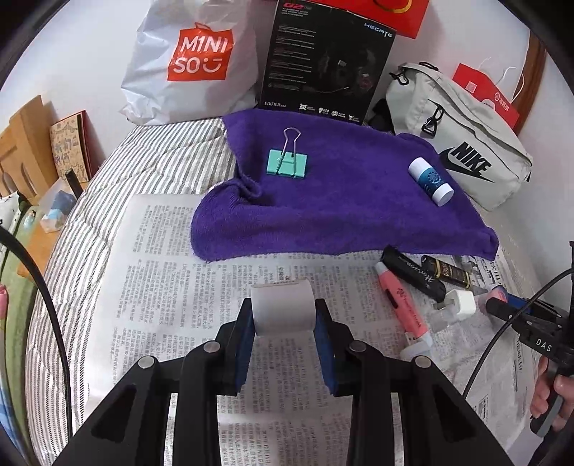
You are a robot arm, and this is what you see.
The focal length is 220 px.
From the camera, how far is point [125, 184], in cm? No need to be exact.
20 cm

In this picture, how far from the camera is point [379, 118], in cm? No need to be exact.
39 cm

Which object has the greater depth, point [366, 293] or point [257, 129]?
point [257, 129]

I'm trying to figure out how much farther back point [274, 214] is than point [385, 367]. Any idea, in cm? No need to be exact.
9 cm

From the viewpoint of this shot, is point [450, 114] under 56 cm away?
yep

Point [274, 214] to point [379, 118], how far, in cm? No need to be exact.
42 cm

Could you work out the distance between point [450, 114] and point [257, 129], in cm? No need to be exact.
35 cm

